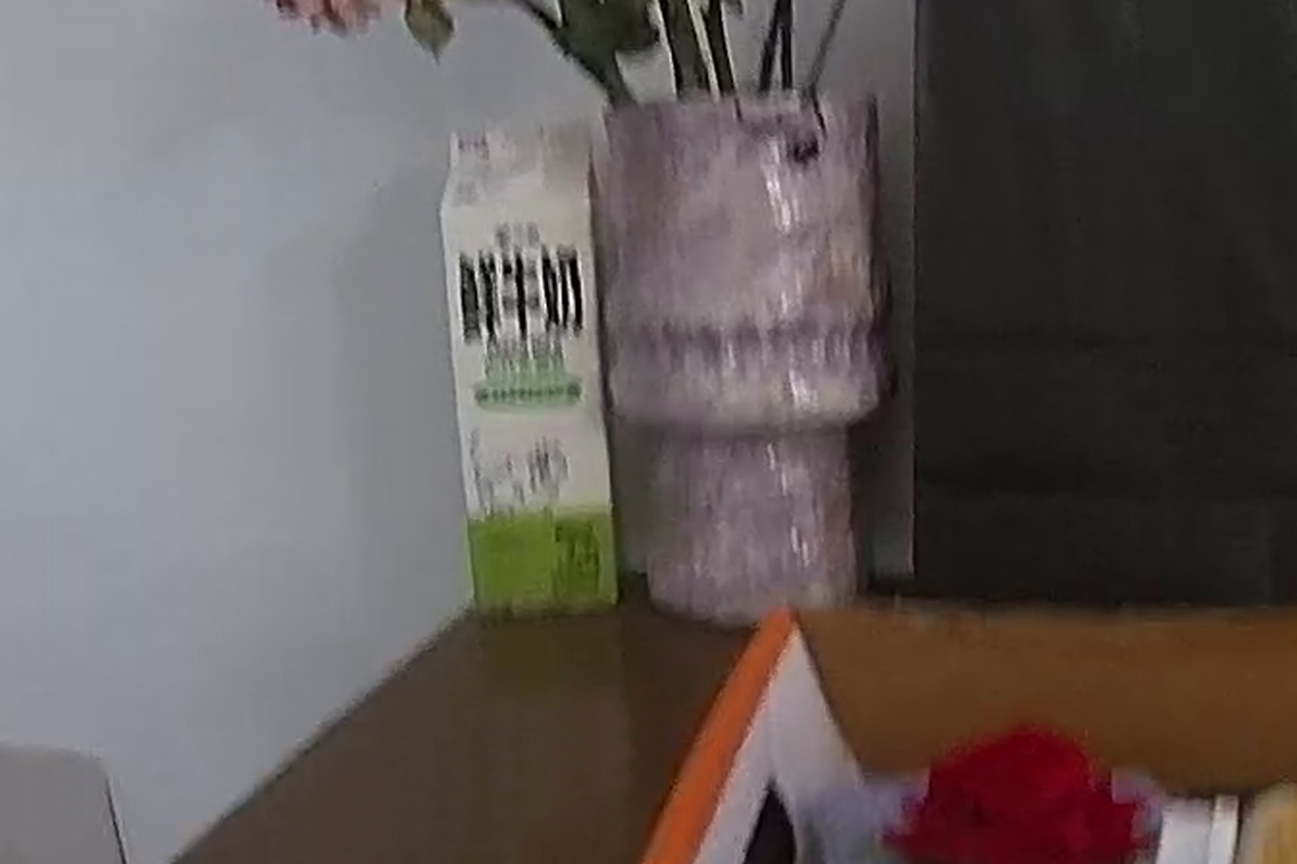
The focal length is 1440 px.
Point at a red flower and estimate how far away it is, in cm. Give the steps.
Position in the image: (1013, 811)
Edge pixels: (926, 782), (1142, 838)
Size in pixels = √((1142 - 926)² + (838 - 782)²) = 223 px
True size ≈ 5.3 cm
Distance = focal length · true size / size in pixels = 1440 · 5.3 / 223 = 34.2 cm
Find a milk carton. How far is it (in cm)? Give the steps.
Position in the image: (520, 281)
Edge pixels: (455, 375), (601, 366)
Size in pixels = √((601 - 455)² + (375 - 366)²) = 146 px
True size ≈ 7.2 cm
Distance = focal length · true size / size in pixels = 1440 · 7.2 / 146 = 71.0 cm
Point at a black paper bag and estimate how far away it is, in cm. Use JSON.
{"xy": [1205, 143], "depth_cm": 58.1}
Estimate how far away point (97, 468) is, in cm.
85.0
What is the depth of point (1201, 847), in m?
0.31
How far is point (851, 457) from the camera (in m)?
0.69
